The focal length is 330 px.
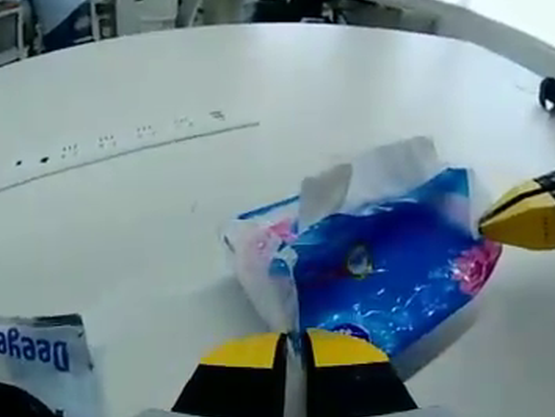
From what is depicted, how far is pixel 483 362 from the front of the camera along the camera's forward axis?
0.157m

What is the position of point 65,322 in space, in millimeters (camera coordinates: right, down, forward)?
(-105, 58, 133)

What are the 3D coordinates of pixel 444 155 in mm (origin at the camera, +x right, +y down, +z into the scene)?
(191, -59, 343)

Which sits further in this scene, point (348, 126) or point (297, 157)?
point (348, 126)

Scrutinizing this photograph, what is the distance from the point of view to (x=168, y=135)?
0.321 meters

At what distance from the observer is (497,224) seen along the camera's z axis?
0.153 metres

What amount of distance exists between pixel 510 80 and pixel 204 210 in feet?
3.329

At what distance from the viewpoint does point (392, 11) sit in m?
1.867

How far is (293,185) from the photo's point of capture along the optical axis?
0.274 meters

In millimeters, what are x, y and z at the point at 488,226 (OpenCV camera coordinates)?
(117, 11, 158)

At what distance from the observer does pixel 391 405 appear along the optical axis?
68mm

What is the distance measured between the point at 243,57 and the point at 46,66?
0.423m

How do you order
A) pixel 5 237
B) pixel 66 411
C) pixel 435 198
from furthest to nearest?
pixel 5 237 > pixel 435 198 > pixel 66 411

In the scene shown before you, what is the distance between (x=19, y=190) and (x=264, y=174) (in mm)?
230

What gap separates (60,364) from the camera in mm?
126

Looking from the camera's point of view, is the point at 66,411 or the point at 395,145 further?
the point at 395,145

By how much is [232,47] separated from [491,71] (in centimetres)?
80.5

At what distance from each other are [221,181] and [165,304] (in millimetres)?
122

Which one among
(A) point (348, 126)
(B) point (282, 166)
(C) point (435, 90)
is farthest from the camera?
(C) point (435, 90)

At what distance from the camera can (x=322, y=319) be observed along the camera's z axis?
130 millimetres

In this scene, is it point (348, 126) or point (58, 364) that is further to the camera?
point (348, 126)

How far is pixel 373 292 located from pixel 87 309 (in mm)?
159

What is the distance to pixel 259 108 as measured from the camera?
38.4 cm
